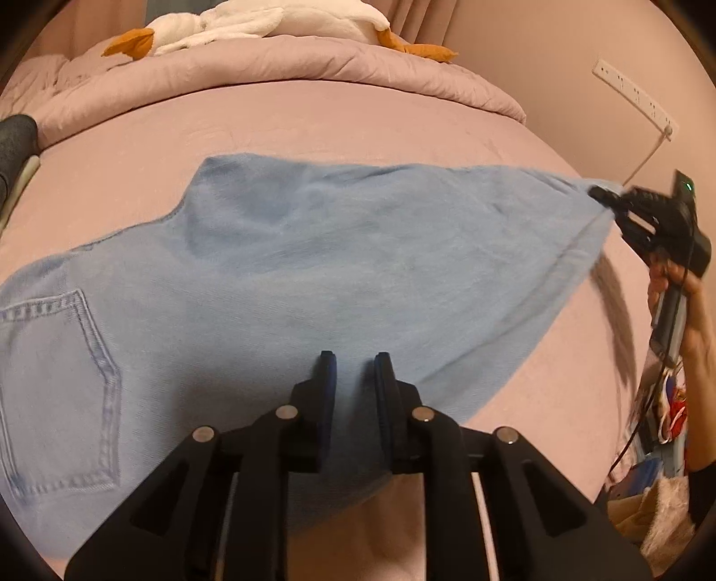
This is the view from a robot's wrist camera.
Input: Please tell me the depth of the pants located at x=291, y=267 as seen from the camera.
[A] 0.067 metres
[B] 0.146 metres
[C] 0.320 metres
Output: B
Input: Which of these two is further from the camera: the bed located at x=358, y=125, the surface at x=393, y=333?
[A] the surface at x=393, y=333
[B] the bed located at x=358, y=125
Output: B
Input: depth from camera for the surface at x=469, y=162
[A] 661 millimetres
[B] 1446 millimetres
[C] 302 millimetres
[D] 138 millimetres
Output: C
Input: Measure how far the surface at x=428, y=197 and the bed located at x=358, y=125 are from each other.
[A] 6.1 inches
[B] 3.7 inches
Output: A
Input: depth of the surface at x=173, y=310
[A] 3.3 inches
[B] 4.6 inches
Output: B
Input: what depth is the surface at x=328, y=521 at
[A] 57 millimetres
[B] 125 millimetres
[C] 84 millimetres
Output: C
